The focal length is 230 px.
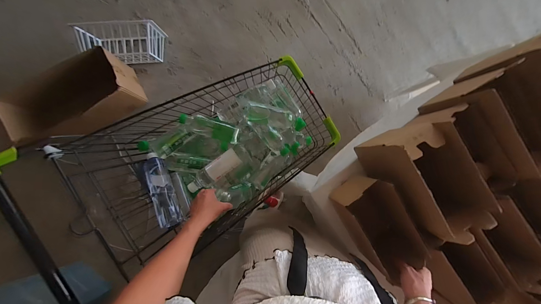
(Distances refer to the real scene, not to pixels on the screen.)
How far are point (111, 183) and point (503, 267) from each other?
3.219 feet

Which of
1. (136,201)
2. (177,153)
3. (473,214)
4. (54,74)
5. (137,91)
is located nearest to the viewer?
(473,214)

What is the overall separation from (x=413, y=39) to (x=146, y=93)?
1.760 m

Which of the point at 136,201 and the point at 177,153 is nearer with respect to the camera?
the point at 136,201

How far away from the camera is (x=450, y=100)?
1.974ft

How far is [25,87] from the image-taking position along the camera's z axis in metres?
1.166

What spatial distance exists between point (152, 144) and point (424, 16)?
1875mm

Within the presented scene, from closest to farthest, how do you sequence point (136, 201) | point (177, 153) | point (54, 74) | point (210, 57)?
point (136, 201) < point (177, 153) < point (54, 74) < point (210, 57)

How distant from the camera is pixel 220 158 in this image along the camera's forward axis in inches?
29.43

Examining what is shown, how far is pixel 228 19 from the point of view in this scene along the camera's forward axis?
1.467 m

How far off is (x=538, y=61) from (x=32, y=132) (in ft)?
6.578

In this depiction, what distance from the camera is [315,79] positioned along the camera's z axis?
144.9cm

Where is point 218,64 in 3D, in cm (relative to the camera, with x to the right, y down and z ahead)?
(-33.1, -55.4, 145.3)

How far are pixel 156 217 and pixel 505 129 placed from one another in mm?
895

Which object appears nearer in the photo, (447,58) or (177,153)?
(177,153)

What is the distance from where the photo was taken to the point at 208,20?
4.785 feet

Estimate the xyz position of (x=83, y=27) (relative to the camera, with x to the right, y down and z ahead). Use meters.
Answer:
(-0.979, -0.652, 1.200)

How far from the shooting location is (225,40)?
4.809 feet

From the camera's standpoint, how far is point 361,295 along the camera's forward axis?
35.3 cm

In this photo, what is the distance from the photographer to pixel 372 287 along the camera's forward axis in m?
0.383

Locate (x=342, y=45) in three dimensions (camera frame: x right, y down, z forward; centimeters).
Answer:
(46.8, -69.4, 149.3)

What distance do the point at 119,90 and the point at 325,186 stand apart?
3.510ft

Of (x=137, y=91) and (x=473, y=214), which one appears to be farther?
(x=137, y=91)
